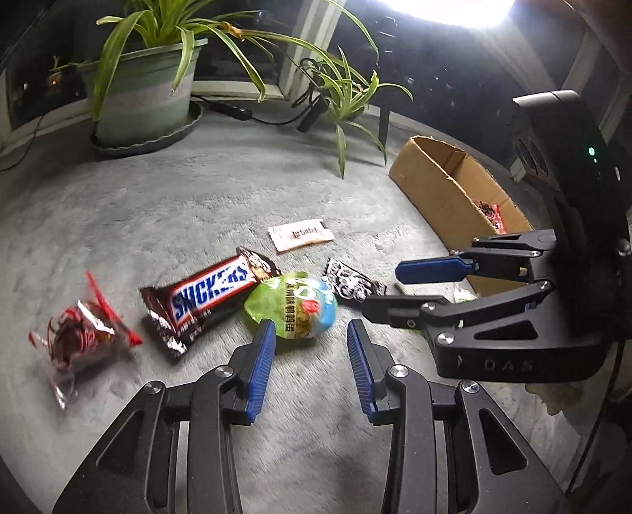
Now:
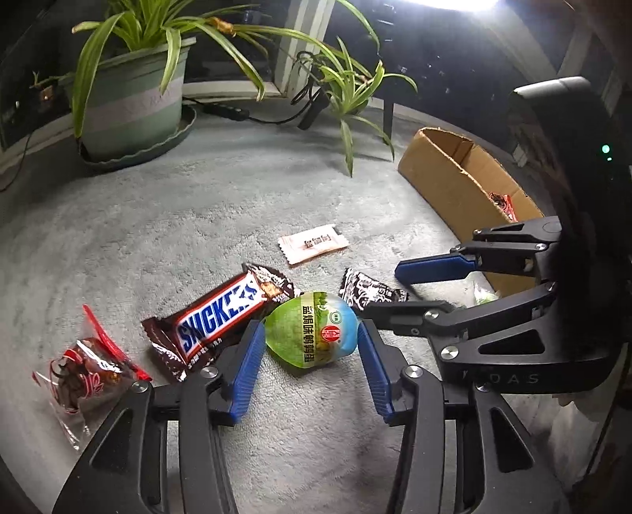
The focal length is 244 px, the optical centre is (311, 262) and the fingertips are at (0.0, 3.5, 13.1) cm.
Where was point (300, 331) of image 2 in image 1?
[283, 302]
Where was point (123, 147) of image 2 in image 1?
[132, 136]
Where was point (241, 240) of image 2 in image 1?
[235, 227]
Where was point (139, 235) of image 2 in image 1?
[142, 216]
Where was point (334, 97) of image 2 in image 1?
[332, 103]
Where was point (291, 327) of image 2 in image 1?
[275, 299]
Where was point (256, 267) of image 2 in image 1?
[249, 252]
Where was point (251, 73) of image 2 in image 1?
[254, 75]
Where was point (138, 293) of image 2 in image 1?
[136, 267]
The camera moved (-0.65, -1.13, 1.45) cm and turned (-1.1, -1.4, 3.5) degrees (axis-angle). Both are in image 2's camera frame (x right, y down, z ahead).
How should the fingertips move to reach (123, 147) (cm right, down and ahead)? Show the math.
Match in image 1: (132, 136)
Lens distortion: too large to triangulate
Depth ~ 16.3 cm
Right of the camera ~ -18.2 cm
Down from the camera ~ -11.2 cm
From the fingertips = (right, down, depth) - fingertips = (-18.2, -11.2, 16.3) - (0.0, 3.5, 13.1) = (-18.2, -14.7, 3.2) cm
Between the fingers? no
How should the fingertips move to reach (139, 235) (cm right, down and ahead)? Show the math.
Match in image 1: (142, 216)
Lens distortion: too large to triangulate
Depth ~ 14.4 cm
Right of the camera ~ -12.4 cm
Down from the camera ~ -2.0 cm
From the fingertips = (right, down, depth) - fingertips = (-12.4, -2.0, 14.4) - (0.0, 3.5, 13.1) = (-12.4, -5.5, 1.3) cm
Between the fingers? no
